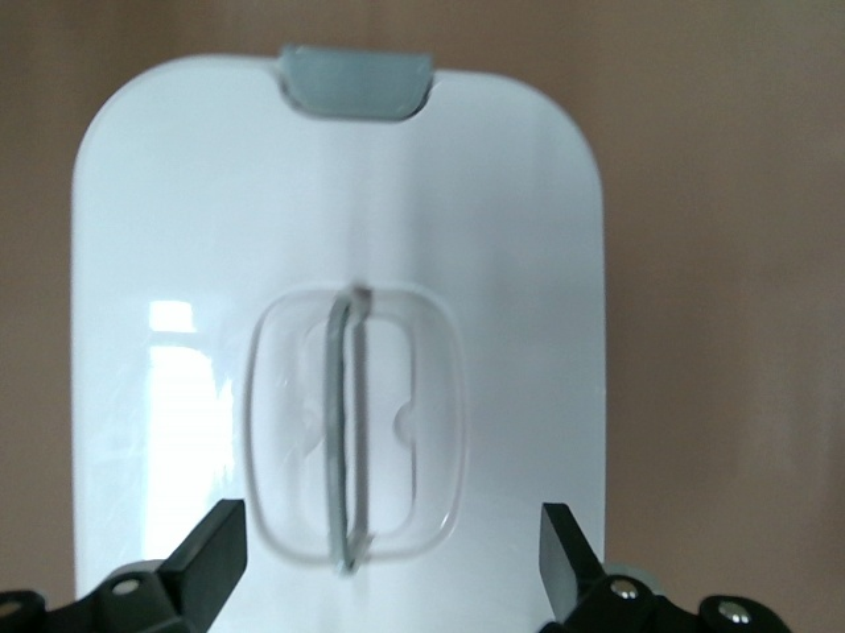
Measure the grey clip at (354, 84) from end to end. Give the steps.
True size ≈ 6.0 cm
Edge pixels: (281, 79), (427, 89)
Apparent size = sqrt((427 - 281)^2 + (89 - 79)^2) = 146 px
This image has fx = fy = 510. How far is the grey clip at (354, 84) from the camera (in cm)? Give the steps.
Distance from the camera = focal length * true size / apparent size = 510 * 6.0 / 146 = 21.0 cm
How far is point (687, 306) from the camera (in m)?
0.360
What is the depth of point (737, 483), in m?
0.372
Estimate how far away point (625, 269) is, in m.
0.348
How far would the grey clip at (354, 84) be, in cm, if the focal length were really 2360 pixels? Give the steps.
Distance from the camera = focal length * true size / apparent size = 2360 * 6.0 / 146 = 97.0 cm
